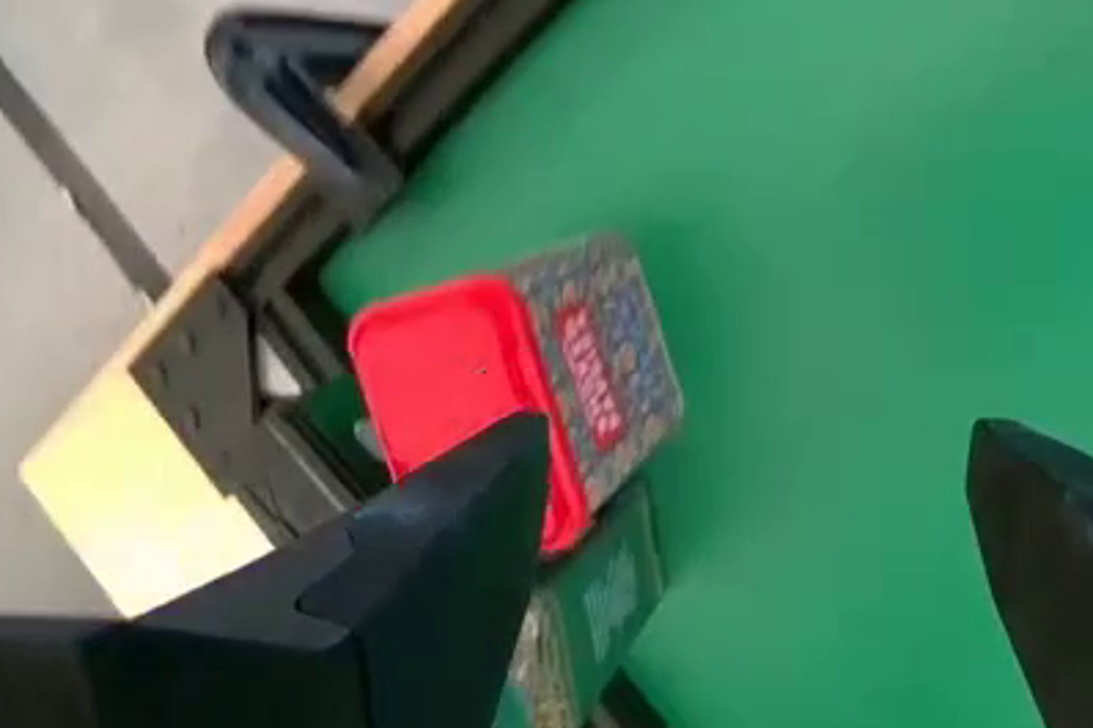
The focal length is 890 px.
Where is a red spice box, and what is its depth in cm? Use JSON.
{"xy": [531, 336], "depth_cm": 21.9}
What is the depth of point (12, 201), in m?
1.46
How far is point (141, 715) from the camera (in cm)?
4.0
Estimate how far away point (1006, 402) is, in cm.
26.4
